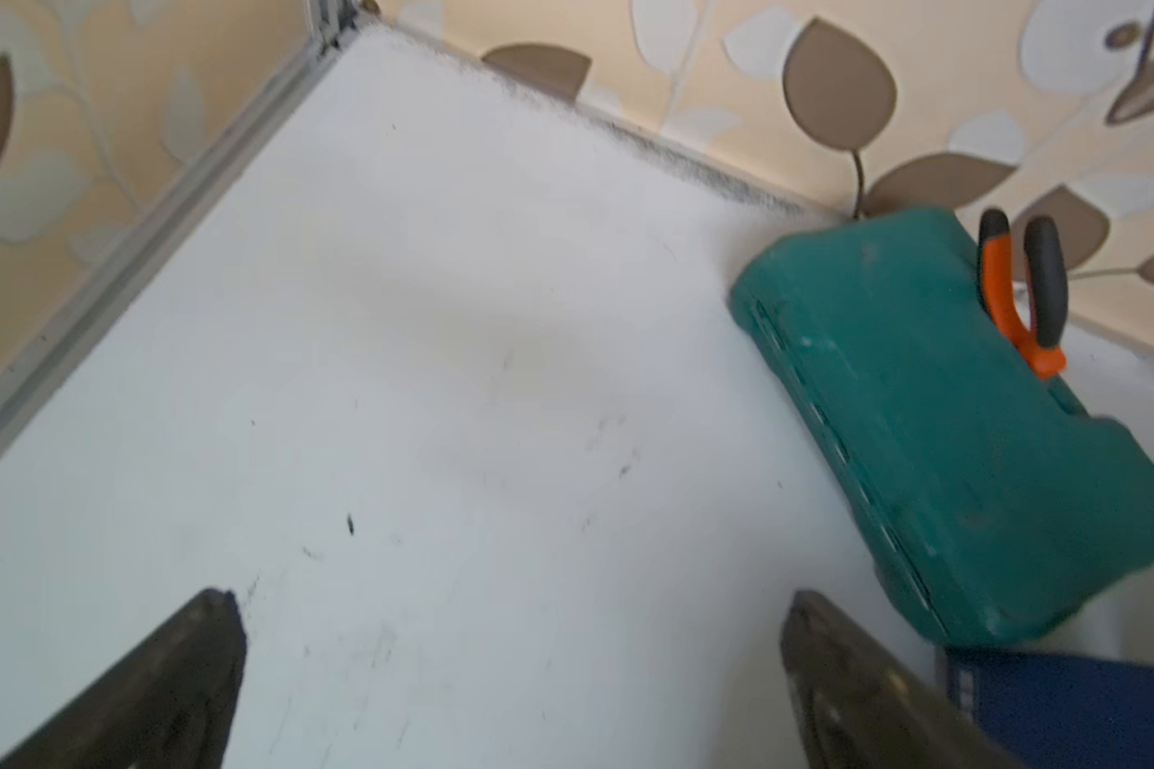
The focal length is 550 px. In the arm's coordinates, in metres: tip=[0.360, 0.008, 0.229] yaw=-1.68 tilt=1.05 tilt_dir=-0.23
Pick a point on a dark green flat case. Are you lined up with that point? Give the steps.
Dark green flat case: at (955, 431)
Where the gripper would land if lowered vertically: (420, 662)
Gap right in the image ~ 0.300 m
Gap up in the image ~ 0.108 m
Image right, in the arm's axes = (cos(yaw), sin(yaw)) = (cos(-1.68), sin(-1.68)) = (-0.109, -0.994)
Image up, in the arm's axes = (-sin(yaw), cos(yaw)) = (0.994, -0.109)
Move = gap right * image right + gap up * image up = 0.300 * (-0.109, -0.994) + 0.108 * (0.994, -0.109) = (0.075, -0.310) m
Goal = tip + move = (0.360, 0.008) + (0.075, -0.310) = (0.435, -0.302) m
Length of the move = sqrt(0.075**2 + (-0.310)**2) = 0.319 m
Lined up (within 0.02 m)? 0.319 >= 0.02, so no
